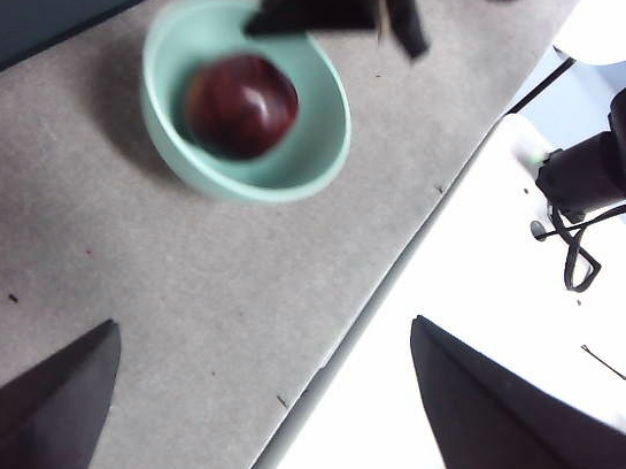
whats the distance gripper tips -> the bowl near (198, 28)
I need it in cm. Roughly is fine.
24cm
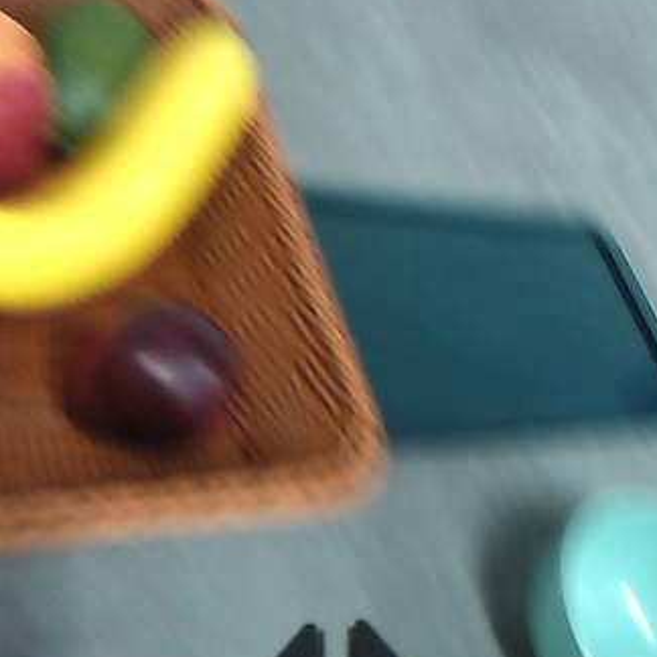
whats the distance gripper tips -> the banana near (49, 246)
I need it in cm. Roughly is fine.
27cm
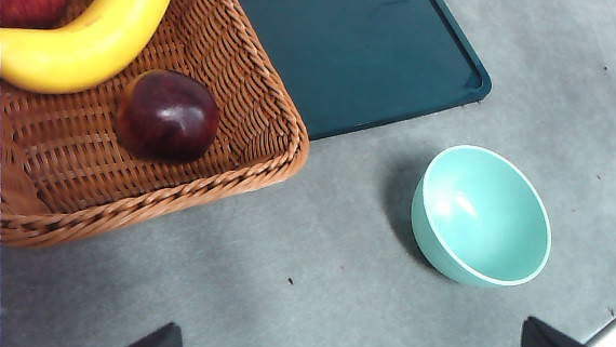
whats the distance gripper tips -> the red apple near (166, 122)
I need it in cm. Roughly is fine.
22cm
